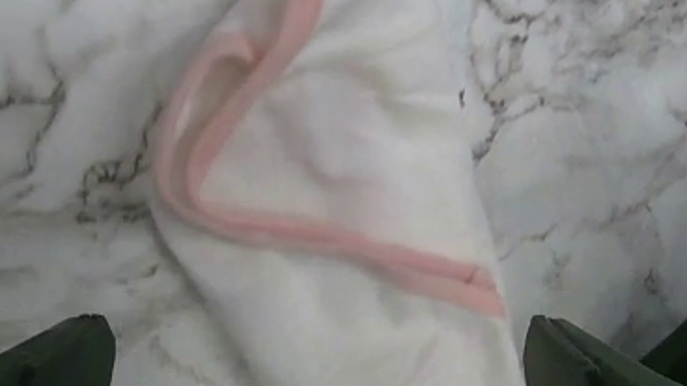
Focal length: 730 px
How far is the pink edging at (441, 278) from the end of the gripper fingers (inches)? approx 3.6 inches
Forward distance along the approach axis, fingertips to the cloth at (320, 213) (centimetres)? 6.1 centimetres from the fingertips.
